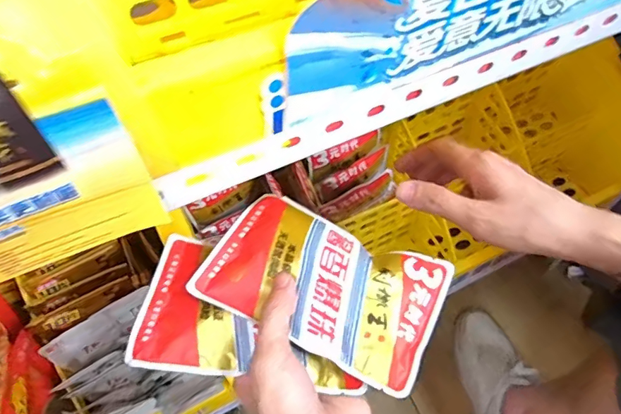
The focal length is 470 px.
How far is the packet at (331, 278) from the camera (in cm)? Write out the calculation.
Edge pixels: (212, 248), (432, 335)
Physical size ≈ 15.9 cm
Size in pixels = √((432 − 212)² + (335 − 248)²) = 237 px
Depth = focal length × physical size ÷ size in pixels = 470 × 15.9 ÷ 237 = 31.5 cm
